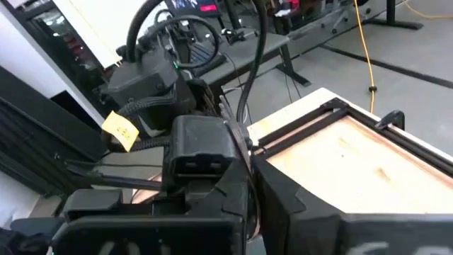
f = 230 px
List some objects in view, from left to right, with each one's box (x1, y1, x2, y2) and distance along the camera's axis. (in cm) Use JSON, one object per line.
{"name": "black metal frame", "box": [0, 67, 106, 162], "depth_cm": 239.9}
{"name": "black metal frame", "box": [0, 151, 50, 196], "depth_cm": 238.7}
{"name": "gray desk", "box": [200, 33, 289, 87], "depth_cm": 101.4}
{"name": "black clamp", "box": [222, 29, 246, 45], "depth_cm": 120.5}
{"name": "black metal frame", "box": [254, 98, 453, 178], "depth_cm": 68.9}
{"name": "black metal frame", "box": [273, 17, 311, 87], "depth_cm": 275.2}
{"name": "black metal frame", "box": [365, 0, 423, 30], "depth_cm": 282.8}
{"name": "black clamp", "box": [374, 110, 405, 130], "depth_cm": 56.8}

